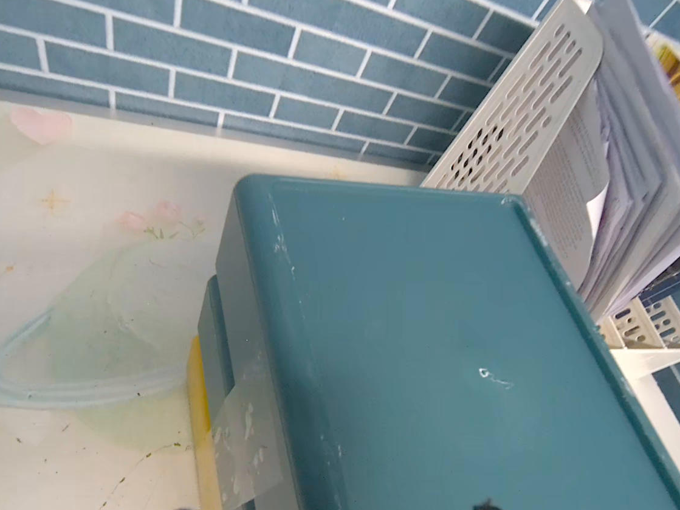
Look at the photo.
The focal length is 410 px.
Exercise: find the lateral displacement from the fingertips to the white perforated book rack at (491, 158). Use inches.
6.8 right
Need depth of the white perforated book rack at (491, 158) from the camera. Use inches. Just the number.
17.9
